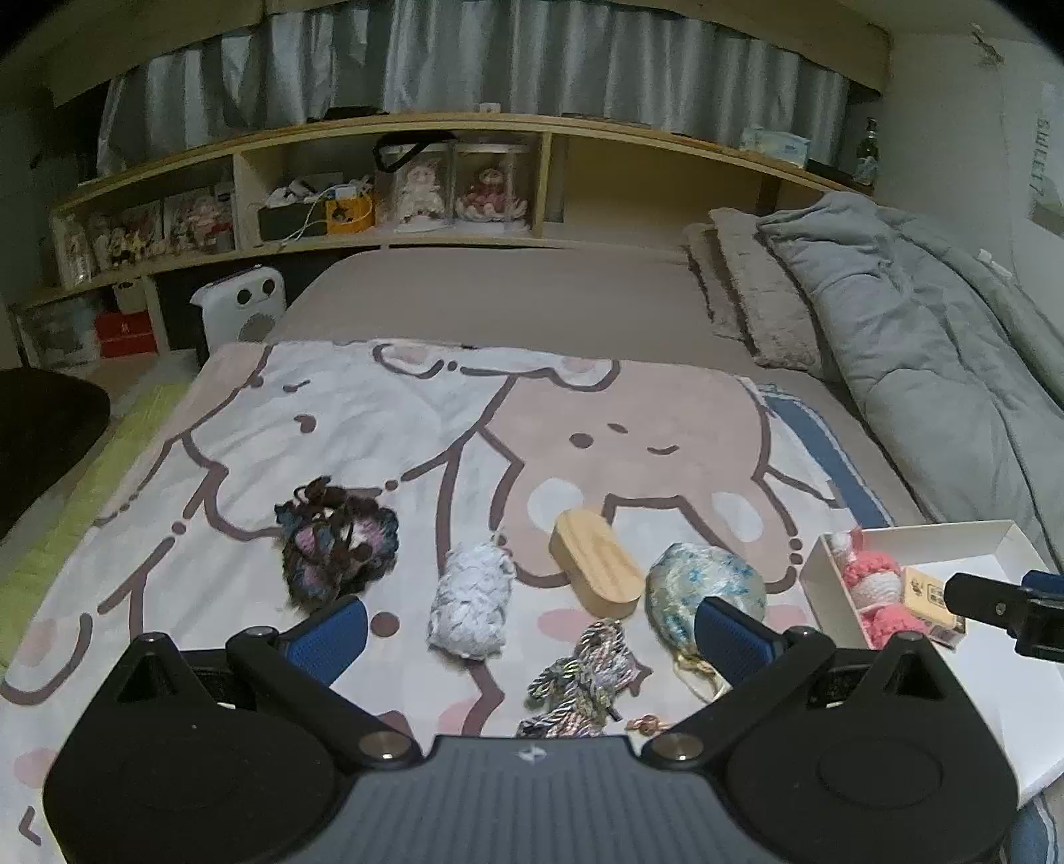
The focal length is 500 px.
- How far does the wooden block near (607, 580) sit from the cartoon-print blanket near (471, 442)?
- Somewhere around 7.8in.
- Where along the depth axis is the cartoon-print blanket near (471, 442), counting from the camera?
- Maybe 18.2in.
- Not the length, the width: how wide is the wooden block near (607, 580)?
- The wooden block near (607, 580): about 1.8in.
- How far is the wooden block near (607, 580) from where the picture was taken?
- It's about 13.3in away.
